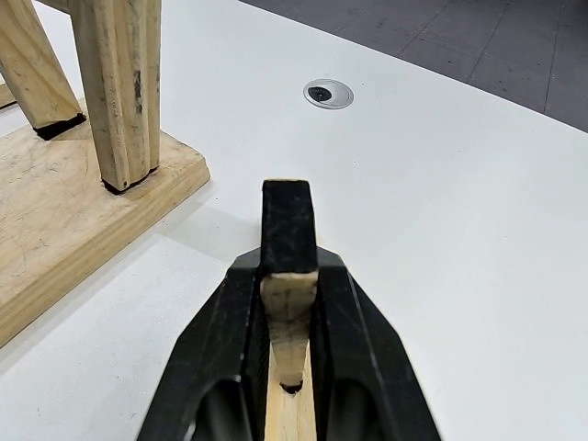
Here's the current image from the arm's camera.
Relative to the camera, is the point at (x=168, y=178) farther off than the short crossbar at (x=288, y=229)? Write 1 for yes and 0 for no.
1

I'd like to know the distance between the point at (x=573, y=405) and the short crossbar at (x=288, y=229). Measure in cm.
Measured in 3D, the distance from the point at (x=573, y=405) to the short crossbar at (x=288, y=229) is 21.6 cm.

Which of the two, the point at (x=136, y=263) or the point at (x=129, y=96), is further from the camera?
Between the point at (x=136, y=263) and the point at (x=129, y=96), the one lying at greater depth is the point at (x=136, y=263).

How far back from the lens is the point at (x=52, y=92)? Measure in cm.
The scene depth at the point at (x=52, y=92) is 20.2 cm.

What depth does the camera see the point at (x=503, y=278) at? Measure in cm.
From where the picture was taken, the point at (x=503, y=278) is about 20.1 cm away.

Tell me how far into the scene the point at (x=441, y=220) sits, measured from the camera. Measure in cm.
The z-distance from the camera to the point at (x=441, y=220) is 22.3 cm.

